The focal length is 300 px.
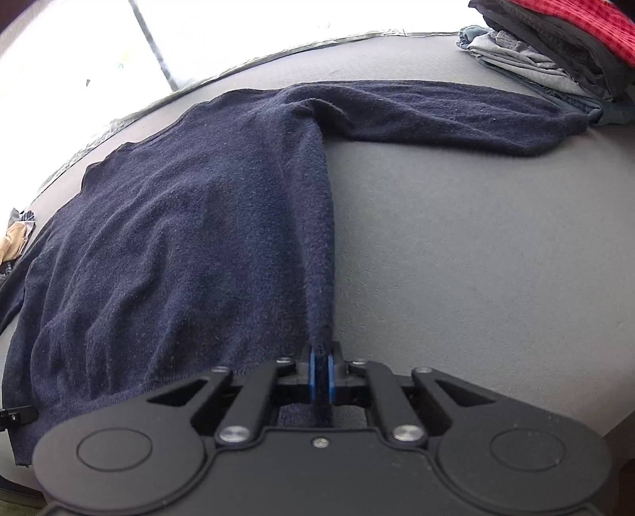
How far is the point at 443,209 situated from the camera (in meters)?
0.223

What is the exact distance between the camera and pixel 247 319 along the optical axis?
7.34 inches

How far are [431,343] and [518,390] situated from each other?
0.066 metres

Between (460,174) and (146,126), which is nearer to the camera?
(460,174)

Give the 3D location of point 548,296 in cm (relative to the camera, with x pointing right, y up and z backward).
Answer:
(16.1, -1.5, -16.8)

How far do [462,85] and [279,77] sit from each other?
0.314 meters

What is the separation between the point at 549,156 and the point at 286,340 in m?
0.323

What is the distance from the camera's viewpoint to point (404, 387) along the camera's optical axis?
0.085 metres

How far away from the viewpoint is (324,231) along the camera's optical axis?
167 millimetres

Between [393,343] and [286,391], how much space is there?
10.2 centimetres

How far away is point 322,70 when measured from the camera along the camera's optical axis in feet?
1.405

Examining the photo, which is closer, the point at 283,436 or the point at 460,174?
the point at 283,436

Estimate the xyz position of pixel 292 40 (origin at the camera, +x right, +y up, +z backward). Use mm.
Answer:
(-71, 521, -502)

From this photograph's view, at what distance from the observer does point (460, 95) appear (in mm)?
304

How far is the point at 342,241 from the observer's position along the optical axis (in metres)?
0.226

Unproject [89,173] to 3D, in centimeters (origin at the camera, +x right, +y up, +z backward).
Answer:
(-42.8, 18.6, -38.9)

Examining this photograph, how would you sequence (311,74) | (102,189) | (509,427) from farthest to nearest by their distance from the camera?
(311,74) → (102,189) → (509,427)

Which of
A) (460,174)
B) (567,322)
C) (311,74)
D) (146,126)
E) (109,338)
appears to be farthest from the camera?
(146,126)

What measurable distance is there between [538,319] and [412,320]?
92 millimetres

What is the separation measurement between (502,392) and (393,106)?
281mm

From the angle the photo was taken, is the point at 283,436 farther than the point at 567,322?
No

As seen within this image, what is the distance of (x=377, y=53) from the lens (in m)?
0.441

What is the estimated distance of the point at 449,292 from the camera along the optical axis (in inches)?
7.36
